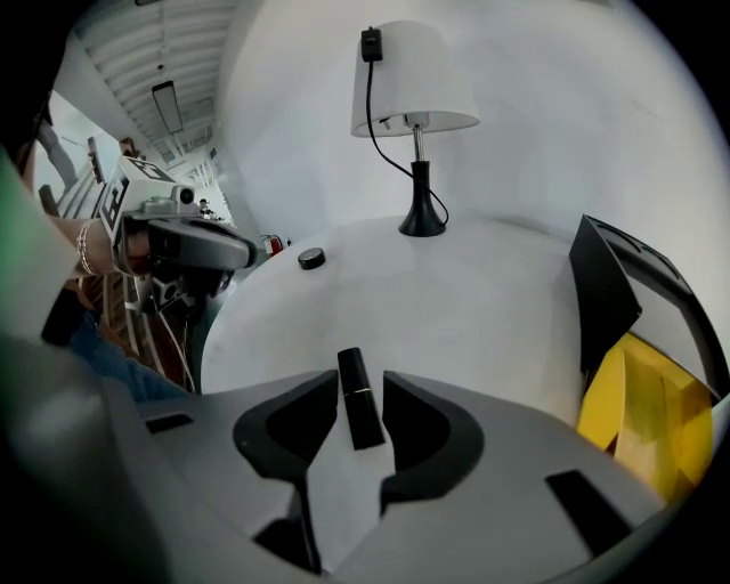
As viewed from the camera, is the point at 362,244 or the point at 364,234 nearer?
the point at 362,244

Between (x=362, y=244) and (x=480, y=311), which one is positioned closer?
(x=480, y=311)

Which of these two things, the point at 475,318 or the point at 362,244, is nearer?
the point at 475,318

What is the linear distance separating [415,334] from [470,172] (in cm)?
40.7

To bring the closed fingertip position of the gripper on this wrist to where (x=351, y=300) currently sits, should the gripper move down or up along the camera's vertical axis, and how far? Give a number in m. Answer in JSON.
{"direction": "up", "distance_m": 0.036}

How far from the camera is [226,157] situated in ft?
5.381

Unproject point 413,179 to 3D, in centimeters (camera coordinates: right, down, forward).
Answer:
(9.6, -20.3, 28.8)

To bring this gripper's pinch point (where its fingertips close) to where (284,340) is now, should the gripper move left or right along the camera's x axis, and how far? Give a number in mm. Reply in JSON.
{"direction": "left", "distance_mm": 83}

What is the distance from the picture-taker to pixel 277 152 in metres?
0.828

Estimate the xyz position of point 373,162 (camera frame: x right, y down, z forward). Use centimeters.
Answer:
(3.5, -40.6, 48.9)

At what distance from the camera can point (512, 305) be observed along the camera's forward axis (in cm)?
15.8

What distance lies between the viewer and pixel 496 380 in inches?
4.26

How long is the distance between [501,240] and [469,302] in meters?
0.197

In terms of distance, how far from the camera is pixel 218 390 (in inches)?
5.44

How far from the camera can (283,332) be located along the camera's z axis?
19.2 cm

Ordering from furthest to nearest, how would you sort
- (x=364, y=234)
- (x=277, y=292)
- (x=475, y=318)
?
(x=364, y=234) > (x=277, y=292) > (x=475, y=318)

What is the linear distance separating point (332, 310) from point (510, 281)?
0.775ft

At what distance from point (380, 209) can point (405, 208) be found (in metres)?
0.109

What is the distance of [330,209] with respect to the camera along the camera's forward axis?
2.599 ft

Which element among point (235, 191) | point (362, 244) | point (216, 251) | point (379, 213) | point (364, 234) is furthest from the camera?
point (235, 191)

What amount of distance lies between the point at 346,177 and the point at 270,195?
1005 mm

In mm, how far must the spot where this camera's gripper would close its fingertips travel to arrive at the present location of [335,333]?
75

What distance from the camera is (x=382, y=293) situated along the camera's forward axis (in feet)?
0.702

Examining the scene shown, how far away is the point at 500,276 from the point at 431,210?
18.5 cm

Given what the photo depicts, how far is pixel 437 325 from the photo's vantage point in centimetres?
16.3

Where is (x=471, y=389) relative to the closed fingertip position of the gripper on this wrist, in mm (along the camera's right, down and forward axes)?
(92, 27, 3)

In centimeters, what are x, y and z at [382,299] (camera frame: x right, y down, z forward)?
(2.4, 1.5, 20.6)
